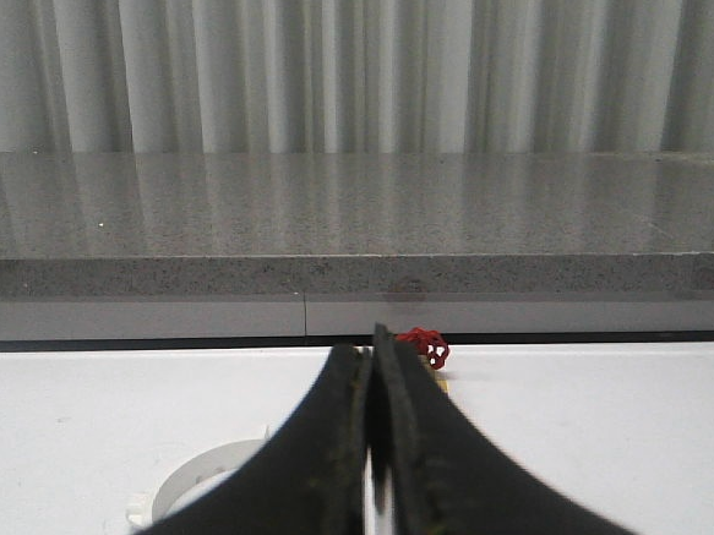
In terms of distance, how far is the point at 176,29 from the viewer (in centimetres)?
107.6

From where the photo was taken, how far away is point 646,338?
2.006 feet

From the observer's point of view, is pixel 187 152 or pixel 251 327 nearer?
pixel 251 327

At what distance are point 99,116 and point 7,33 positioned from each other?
8.06 inches

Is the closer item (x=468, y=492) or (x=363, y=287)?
(x=468, y=492)

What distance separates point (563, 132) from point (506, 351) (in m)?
0.678

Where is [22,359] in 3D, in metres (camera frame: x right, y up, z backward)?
(-0.321, -0.088, -0.593)

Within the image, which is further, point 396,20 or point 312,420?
point 396,20

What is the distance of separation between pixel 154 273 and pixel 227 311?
0.252ft

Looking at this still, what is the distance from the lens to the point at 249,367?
1.859ft

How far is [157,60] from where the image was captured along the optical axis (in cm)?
109.3

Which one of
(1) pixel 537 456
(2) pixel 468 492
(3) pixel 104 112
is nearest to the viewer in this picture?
(2) pixel 468 492

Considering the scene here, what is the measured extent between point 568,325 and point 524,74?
0.616 meters

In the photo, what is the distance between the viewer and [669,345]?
0.589m

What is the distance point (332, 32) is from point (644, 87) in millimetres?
575

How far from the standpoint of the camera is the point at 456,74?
3.489 feet

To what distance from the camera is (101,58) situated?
110.2 cm

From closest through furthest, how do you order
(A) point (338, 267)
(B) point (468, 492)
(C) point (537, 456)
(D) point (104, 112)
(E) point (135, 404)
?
(B) point (468, 492), (C) point (537, 456), (E) point (135, 404), (A) point (338, 267), (D) point (104, 112)

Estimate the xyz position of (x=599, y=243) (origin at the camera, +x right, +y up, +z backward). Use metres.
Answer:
(0.240, 0.024, -0.591)

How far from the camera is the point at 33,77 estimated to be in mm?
1123

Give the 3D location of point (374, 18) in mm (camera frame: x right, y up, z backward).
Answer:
(30, 435, -1040)

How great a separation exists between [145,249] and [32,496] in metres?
0.247

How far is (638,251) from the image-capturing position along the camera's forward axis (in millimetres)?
564
